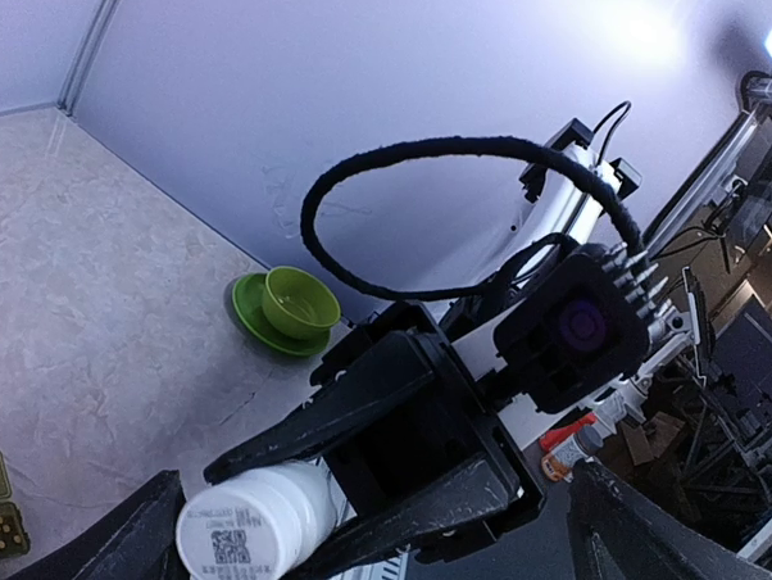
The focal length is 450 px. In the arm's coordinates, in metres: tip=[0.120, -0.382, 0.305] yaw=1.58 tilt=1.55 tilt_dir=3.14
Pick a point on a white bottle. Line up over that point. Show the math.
White bottle: pixel (259, 522)
Spot straight below the gripper: (329, 535)
Gap right in the image ≈ -0.024 m
Gap up in the image ≈ -0.012 m (measured parallel to the ground, though from here the point appears above the landing spot)
Image right, in the arm's axes = (cos(yaw), sin(yaw)) = (cos(1.58), sin(1.58)) = (-0.009, 1.000)
Image up, in the arm's axes = (-sin(yaw), cos(yaw)) = (-1.000, -0.009)
Move = gap right × image right + gap up × image up = -0.024 × (-0.009, 1.000) + (-0.012) × (-1.000, -0.009) = (0.012, -0.024) m
Target = tip + move = (0.120, -0.382) + (0.012, -0.024) = (0.132, -0.406) m
Distance to move = √(0.012² + (-0.024)²) = 0.027 m
Already lined up (within 0.02 m)? 0.027 ≥ 0.02, so no
